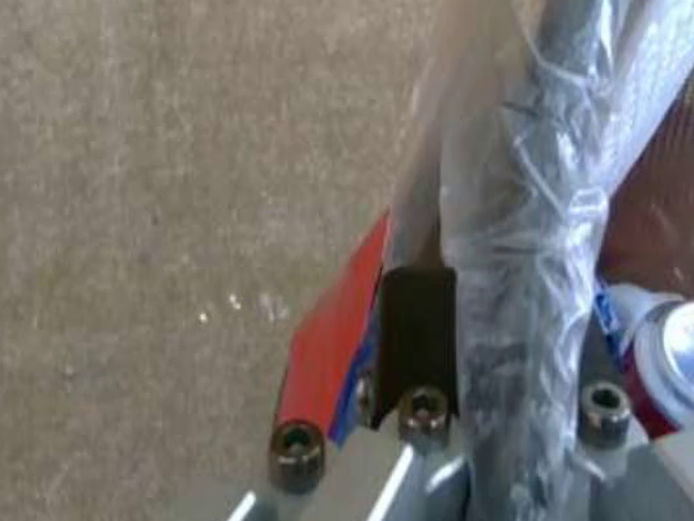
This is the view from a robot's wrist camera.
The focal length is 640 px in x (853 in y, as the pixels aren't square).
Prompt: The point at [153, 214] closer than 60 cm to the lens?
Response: yes

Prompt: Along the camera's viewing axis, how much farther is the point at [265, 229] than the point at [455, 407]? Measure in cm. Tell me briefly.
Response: Something like 38.9 cm.

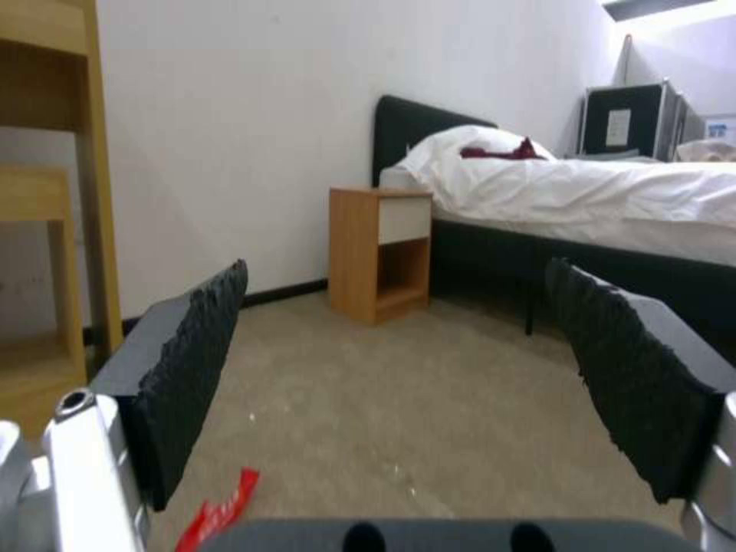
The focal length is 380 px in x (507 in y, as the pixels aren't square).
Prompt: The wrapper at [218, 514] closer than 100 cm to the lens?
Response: yes

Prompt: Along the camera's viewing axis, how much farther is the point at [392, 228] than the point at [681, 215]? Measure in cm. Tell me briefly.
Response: Something like 42.8 cm.

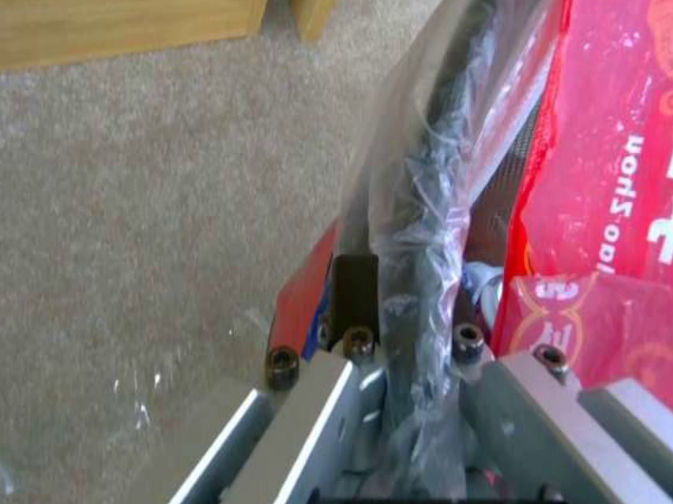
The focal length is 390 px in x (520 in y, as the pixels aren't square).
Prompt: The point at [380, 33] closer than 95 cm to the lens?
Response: yes

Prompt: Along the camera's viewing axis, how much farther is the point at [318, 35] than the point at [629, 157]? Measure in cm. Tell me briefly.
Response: Something like 41.8 cm.

